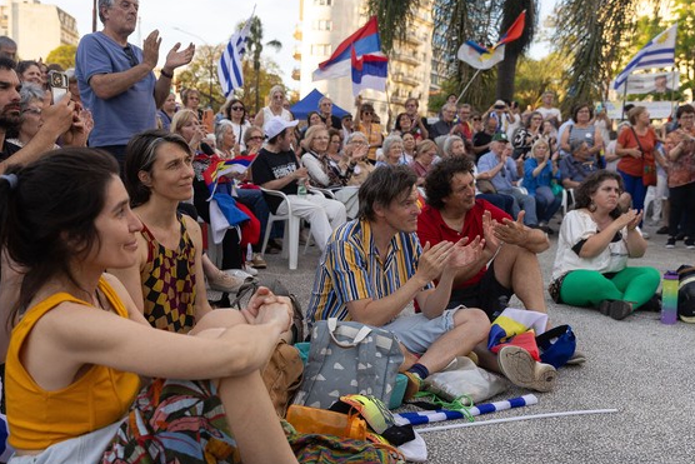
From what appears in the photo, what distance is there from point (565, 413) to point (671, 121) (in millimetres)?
9788

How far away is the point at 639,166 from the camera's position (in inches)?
380

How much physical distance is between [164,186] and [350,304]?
1069 mm

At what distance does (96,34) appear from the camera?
4381mm

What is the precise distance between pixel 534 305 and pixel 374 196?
134 cm

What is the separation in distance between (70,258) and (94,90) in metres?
2.90

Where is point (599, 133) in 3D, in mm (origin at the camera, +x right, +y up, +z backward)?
(3825, 1497, -10384)

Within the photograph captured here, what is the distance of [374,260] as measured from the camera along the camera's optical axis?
3.48 metres

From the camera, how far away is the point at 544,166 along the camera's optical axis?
9.78m

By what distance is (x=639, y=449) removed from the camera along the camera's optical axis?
2.82 meters

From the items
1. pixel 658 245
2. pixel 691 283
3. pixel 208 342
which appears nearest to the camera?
pixel 208 342

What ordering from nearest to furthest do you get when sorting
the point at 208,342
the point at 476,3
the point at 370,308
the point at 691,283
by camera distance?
the point at 208,342 < the point at 370,308 < the point at 691,283 < the point at 476,3

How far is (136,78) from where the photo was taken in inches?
169

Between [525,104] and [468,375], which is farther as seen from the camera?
[525,104]

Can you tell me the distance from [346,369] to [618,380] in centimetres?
173

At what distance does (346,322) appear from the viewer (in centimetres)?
309

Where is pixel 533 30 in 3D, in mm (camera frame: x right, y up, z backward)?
(3883, 4212, -14336)

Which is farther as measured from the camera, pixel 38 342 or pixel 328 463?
pixel 328 463

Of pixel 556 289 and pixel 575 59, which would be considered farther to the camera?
pixel 575 59

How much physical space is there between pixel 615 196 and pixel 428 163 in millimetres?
3613

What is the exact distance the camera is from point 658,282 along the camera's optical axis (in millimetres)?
5306

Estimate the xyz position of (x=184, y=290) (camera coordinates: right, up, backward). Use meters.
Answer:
(-0.77, -0.28, -3.15)

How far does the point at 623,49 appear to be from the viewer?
1444cm
